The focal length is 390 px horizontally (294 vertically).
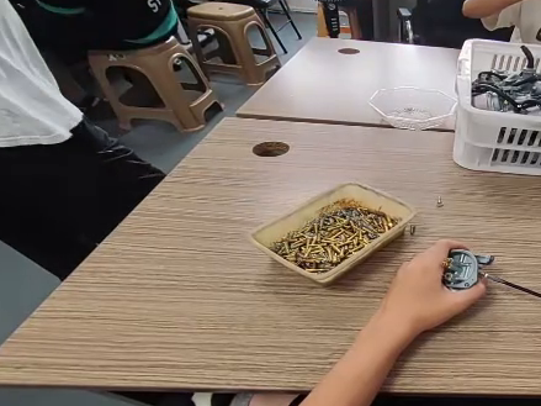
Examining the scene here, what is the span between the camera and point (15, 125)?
900 mm

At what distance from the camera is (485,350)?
0.344 meters

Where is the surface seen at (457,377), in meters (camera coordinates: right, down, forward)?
(0.167, 0.224, 0.334)

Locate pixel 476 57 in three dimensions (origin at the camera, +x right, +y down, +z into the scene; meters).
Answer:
(0.408, -0.411, 0.762)

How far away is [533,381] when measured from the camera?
0.306 metres

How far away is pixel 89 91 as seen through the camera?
2.492 m

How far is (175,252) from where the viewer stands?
57.5cm

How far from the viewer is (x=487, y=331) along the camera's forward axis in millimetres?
359

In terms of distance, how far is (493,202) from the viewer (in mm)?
571

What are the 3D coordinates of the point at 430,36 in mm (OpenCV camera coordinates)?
(653, -956, 1644)

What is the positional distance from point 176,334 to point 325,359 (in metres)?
0.157

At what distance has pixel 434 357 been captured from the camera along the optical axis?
0.357m

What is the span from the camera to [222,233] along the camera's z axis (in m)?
0.584
